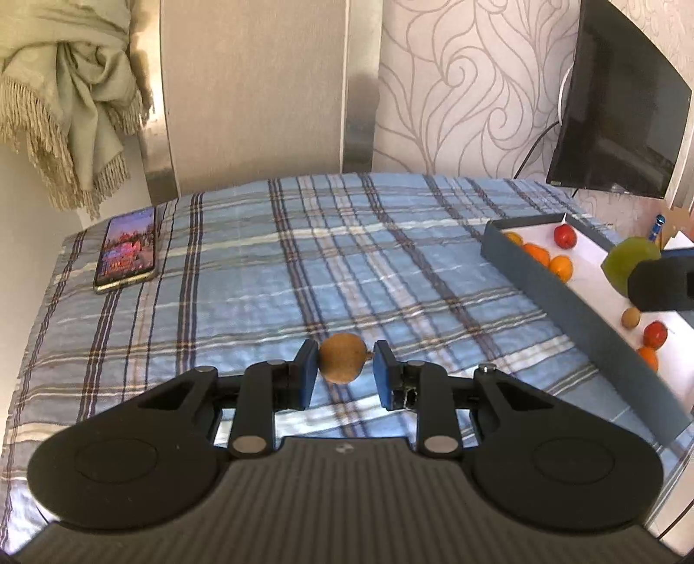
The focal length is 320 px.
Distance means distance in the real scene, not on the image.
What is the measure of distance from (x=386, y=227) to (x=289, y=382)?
0.302m

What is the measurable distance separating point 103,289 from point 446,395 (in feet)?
1.090

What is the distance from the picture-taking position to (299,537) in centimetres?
3.6

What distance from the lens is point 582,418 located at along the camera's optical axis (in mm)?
56

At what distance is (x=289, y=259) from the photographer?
12.78 inches

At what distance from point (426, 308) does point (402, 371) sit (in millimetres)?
177

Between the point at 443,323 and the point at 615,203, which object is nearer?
the point at 443,323

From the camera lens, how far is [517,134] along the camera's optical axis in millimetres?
640

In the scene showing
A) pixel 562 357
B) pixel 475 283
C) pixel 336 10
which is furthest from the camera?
pixel 336 10

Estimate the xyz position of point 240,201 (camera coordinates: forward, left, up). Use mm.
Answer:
(394, 135, 91)

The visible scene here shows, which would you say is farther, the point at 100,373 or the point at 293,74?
the point at 293,74

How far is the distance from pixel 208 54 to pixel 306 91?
6.65 inches

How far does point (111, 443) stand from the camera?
0.049 meters

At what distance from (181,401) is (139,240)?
0.331m

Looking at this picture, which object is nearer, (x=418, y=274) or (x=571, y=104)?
(x=418, y=274)

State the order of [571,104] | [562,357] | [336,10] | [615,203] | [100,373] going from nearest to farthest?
[100,373], [562,357], [336,10], [571,104], [615,203]

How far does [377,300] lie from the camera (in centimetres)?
28.3

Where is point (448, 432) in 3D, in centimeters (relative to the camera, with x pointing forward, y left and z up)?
(6.4, -2.3, -3.6)

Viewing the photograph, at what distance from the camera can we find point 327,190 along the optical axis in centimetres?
42.3

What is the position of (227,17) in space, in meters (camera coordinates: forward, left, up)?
(0.341, 0.175, 0.375)

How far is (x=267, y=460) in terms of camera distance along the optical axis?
55mm

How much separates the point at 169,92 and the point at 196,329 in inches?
15.00

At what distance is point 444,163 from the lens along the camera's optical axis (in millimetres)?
647
